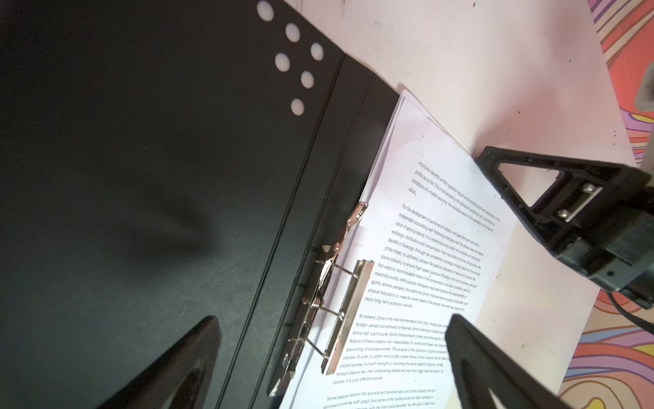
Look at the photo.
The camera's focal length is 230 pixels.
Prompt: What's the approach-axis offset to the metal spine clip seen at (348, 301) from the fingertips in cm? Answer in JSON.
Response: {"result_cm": 3.7}

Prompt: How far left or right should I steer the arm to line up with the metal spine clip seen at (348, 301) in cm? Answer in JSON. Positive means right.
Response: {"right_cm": 1.4}

